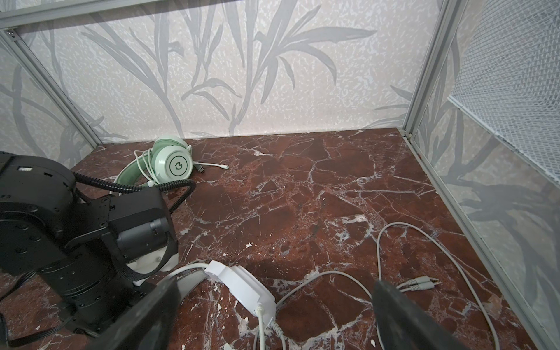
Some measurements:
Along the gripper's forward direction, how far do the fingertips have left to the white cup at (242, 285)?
11.9 centimetres.
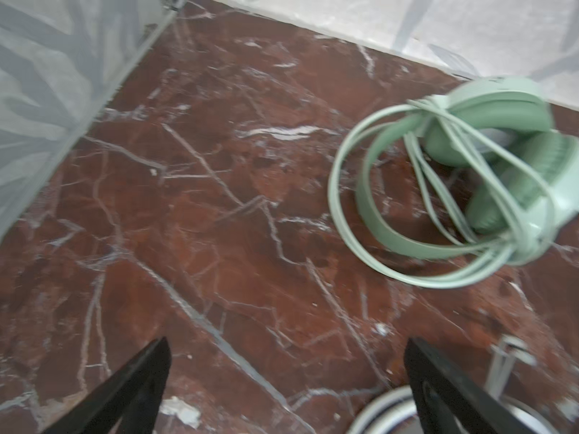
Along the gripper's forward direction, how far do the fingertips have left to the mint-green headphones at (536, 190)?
11.5 centimetres.
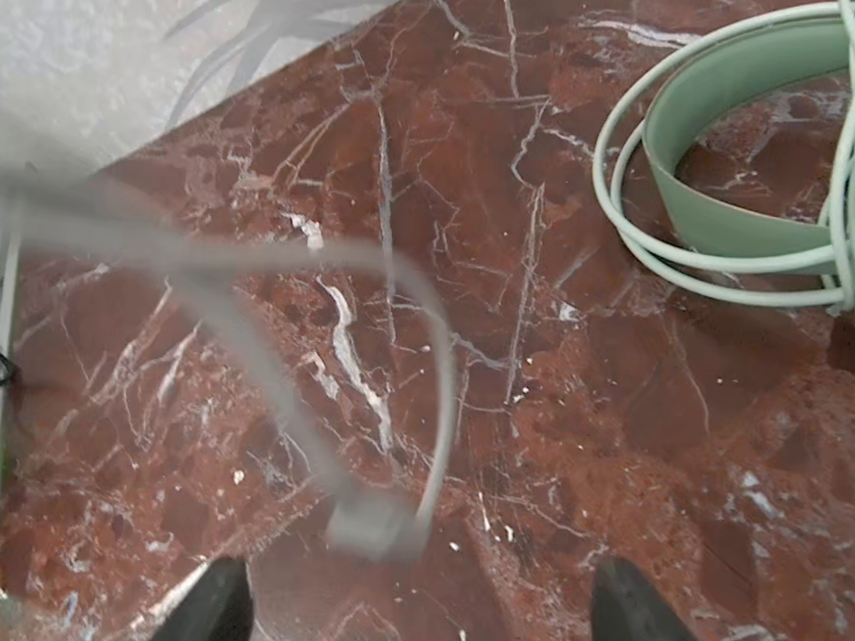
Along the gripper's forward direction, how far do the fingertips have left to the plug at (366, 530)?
13.6 centimetres.
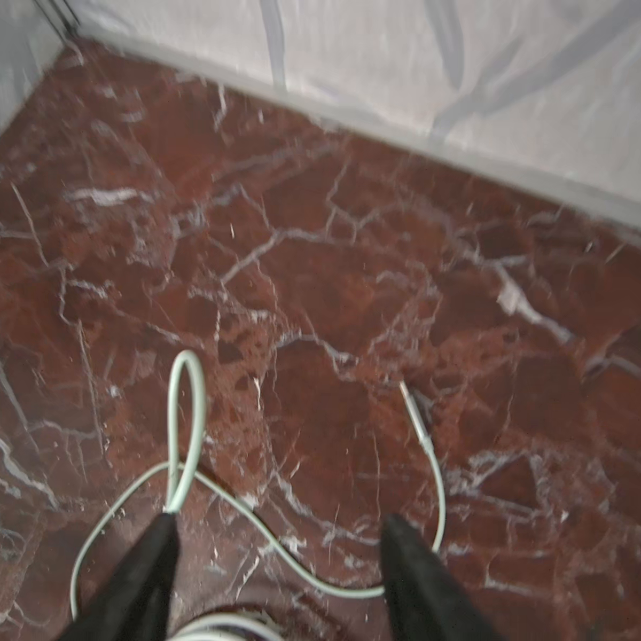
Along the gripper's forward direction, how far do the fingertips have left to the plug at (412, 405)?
19.0 centimetres.
